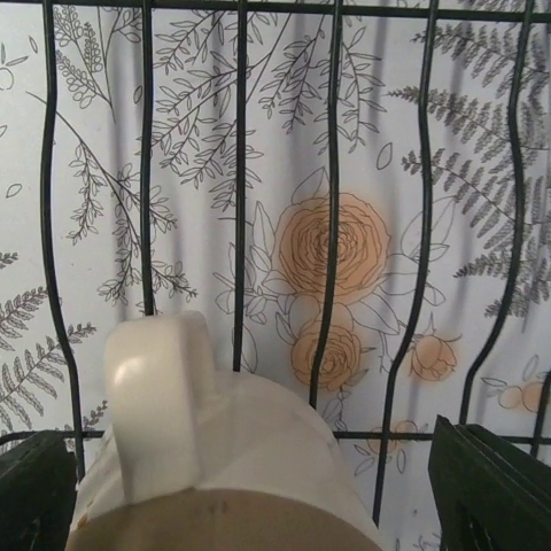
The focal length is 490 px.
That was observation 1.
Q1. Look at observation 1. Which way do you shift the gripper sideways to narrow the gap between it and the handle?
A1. left

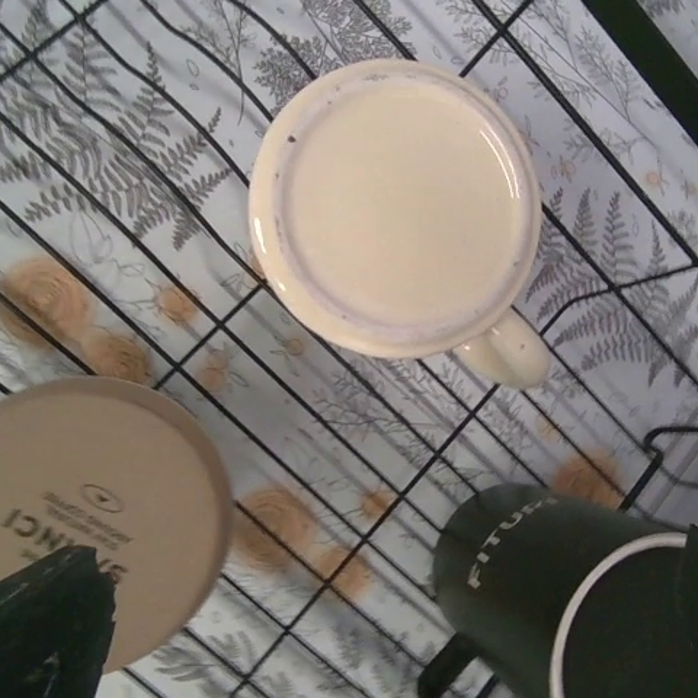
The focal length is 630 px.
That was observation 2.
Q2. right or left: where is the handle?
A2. right

